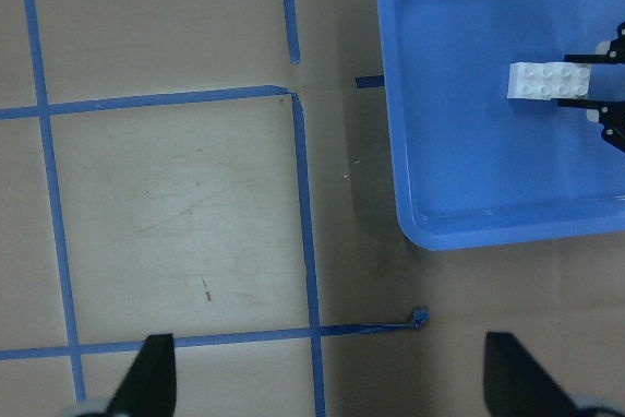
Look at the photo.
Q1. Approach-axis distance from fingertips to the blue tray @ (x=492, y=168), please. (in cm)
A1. Approx. 32.7 centimeters.

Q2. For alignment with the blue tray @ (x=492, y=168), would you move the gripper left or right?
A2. Right.

